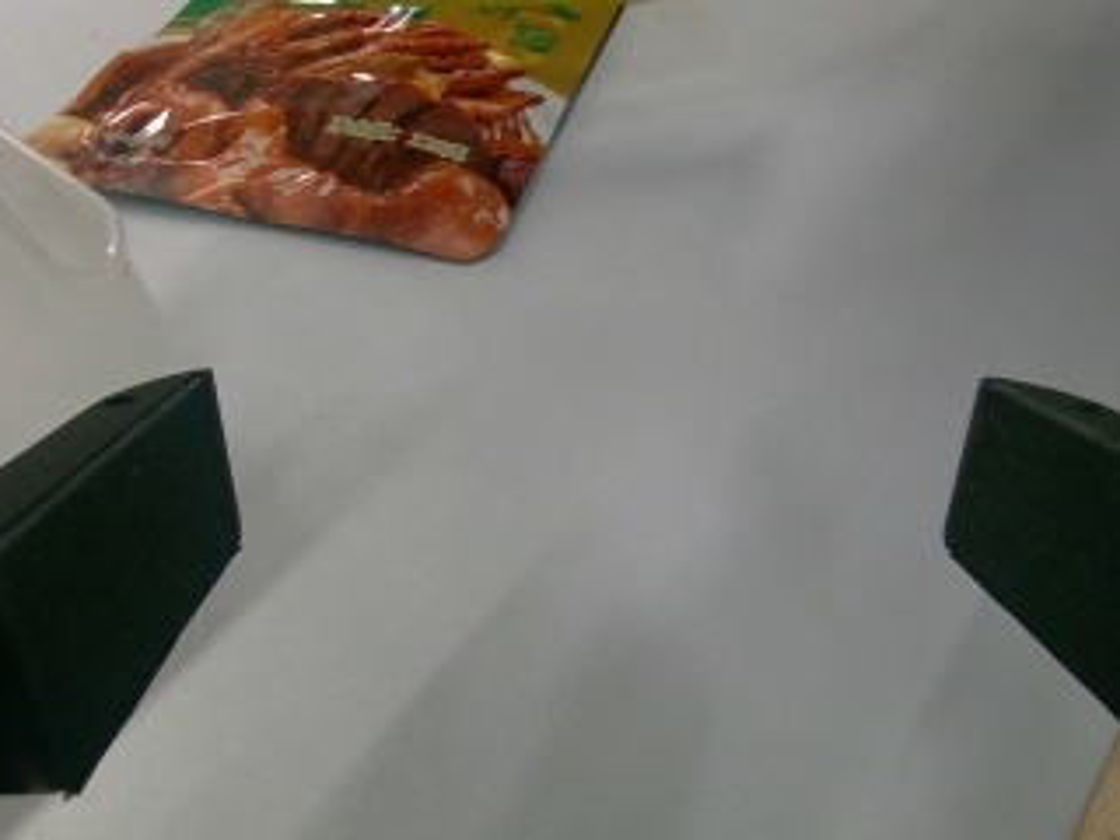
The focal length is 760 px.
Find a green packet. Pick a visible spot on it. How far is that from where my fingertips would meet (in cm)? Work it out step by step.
Where the fingertips would meet: pixel (608, 463), depth ≈ 11.2 cm
Green packet: pixel (334, 117), depth ≈ 22.4 cm
Forward = object depth - fingertip depth = 22.4 - 11.2 = 11.2 cm
Right of the fingertips ≈ -7.0 cm
Down from the fingertips ≈ -9.6 cm
Straight-line distance = √(forward² + right² + down²) = √(11.2² + (-7.0)² + (-9.6)²) = 16.3 cm
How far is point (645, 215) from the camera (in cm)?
20.4
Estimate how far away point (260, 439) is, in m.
0.170
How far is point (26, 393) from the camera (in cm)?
17.8
